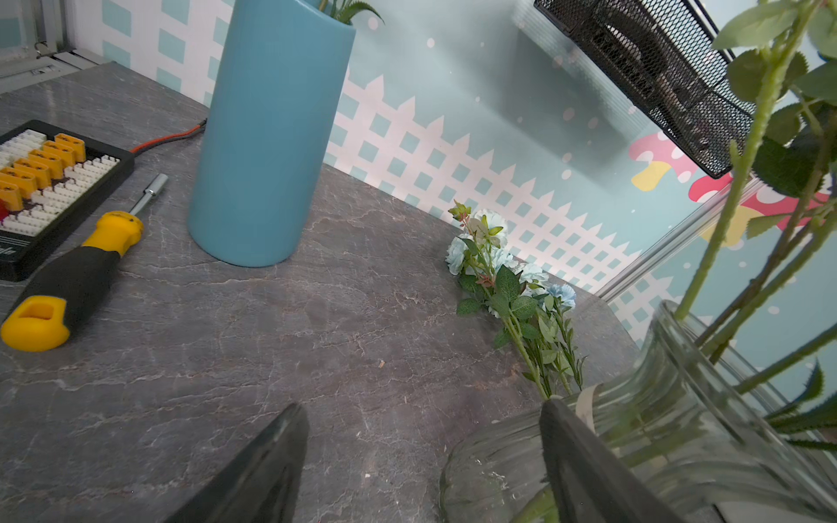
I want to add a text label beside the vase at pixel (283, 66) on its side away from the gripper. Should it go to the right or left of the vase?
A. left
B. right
A
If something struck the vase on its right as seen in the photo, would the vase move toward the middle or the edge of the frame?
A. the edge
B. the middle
A
